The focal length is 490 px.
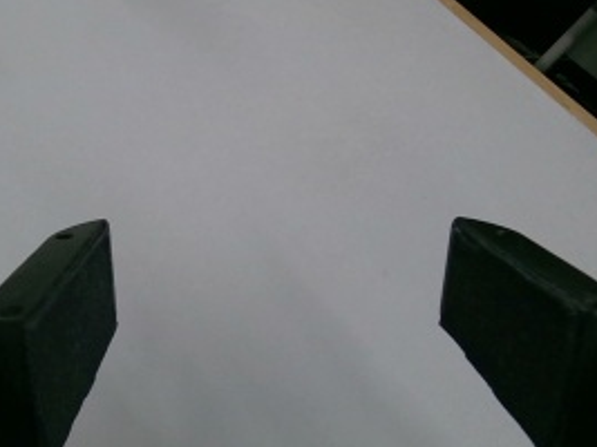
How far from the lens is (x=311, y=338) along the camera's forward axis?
0.20 meters

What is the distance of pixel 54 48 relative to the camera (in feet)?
0.74

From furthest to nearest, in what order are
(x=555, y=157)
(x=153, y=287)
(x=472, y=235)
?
1. (x=555, y=157)
2. (x=153, y=287)
3. (x=472, y=235)

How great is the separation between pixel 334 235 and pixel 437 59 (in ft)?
0.67

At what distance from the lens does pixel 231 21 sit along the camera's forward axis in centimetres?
29.5

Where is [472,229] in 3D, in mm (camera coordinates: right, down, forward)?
(33, 1, 97)

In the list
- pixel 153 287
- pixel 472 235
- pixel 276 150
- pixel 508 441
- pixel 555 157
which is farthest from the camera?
pixel 555 157

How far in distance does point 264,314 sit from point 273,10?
21.7 cm

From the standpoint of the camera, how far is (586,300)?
2.86 inches

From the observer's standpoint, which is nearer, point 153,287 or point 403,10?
point 153,287

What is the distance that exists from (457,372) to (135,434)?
0.456ft

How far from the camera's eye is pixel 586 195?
345mm

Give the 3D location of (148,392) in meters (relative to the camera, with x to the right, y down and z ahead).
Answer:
(-0.052, 0.058, 0.162)

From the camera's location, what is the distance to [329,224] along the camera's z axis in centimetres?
23.7

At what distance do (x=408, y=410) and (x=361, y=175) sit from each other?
119mm

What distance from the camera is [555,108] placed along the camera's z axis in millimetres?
397

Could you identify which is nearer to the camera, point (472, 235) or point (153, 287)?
point (472, 235)

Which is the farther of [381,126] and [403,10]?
[403,10]

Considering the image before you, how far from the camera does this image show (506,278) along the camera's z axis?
8.5 cm

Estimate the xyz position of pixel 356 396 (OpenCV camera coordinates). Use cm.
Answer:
(2.2, 6.8, 19.5)

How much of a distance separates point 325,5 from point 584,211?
0.22m

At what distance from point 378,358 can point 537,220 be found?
158 millimetres

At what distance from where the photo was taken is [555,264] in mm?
84
